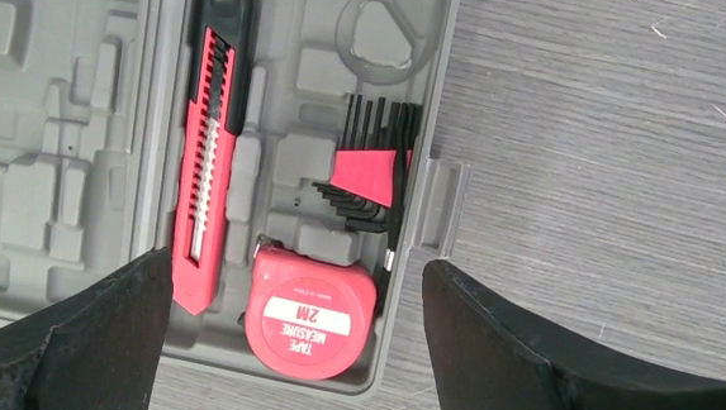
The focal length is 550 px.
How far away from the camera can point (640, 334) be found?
0.282 m

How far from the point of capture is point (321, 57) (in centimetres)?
24.9

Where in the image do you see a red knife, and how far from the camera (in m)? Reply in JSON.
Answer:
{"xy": [210, 143], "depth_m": 0.252}

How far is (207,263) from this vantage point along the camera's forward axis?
0.258 metres

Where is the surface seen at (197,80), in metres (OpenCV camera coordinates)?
(-0.077, -0.058, 0.247)

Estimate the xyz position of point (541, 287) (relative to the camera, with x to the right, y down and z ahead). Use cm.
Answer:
(8.7, 4.1, 27.9)

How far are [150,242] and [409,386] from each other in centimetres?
15.1

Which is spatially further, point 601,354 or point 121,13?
point 121,13

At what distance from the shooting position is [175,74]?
244 mm

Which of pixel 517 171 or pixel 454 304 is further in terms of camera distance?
pixel 517 171

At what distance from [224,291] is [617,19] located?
224 millimetres

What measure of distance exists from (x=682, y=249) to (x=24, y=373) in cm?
28.5

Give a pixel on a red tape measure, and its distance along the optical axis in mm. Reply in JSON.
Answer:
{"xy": [311, 311], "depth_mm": 253}

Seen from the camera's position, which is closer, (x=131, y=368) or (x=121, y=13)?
(x=131, y=368)

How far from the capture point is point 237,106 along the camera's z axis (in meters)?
0.249

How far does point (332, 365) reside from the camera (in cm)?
25.7

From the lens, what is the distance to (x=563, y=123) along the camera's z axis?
267mm

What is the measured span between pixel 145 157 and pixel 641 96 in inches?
9.19

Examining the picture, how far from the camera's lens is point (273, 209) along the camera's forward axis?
0.260 m
